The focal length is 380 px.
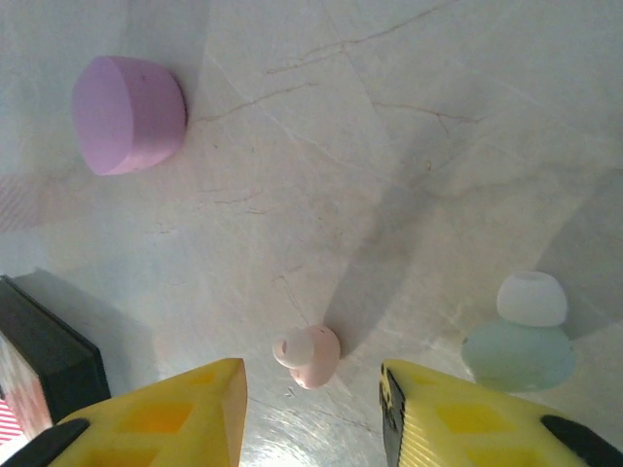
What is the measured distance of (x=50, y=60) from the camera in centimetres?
23.2

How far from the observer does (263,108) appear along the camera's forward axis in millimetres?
123

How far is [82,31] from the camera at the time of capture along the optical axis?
195 millimetres

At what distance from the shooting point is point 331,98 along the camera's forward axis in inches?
4.13

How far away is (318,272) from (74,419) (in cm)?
7.7

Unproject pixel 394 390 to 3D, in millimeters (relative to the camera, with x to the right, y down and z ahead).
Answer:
(18, 32, 78)

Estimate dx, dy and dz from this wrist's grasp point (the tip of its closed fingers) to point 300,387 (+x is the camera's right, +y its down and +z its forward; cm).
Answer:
(-0.4, 2.3, 5.3)

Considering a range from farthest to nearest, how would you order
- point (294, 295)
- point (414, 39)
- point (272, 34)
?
point (294, 295), point (272, 34), point (414, 39)

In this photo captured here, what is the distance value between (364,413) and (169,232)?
0.12 metres

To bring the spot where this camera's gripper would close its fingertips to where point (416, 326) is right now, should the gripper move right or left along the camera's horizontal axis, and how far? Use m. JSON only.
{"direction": "right", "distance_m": 0.028}

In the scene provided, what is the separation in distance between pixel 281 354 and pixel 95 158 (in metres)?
0.11

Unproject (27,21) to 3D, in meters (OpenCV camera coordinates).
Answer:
(-0.176, -0.135, 0.240)

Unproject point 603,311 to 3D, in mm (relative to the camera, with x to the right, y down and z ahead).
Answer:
(59, 15, 75)

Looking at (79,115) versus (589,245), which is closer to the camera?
(589,245)

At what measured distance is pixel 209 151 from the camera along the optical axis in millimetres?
147

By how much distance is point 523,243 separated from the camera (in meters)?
0.08

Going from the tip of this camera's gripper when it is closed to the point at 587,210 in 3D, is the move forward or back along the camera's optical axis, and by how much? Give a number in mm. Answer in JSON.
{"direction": "back", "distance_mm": 20}

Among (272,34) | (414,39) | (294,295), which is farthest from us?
(294,295)

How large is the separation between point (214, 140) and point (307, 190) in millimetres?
48

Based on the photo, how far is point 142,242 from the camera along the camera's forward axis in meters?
0.21

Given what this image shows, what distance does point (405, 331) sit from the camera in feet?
0.35

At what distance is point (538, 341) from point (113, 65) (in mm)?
152

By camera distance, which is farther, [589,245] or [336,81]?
[336,81]

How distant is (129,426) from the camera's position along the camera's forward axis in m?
0.07

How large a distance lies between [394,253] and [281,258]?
45 mm

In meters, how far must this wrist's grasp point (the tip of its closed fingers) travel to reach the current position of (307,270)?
0.04

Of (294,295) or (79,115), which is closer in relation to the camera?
(294,295)
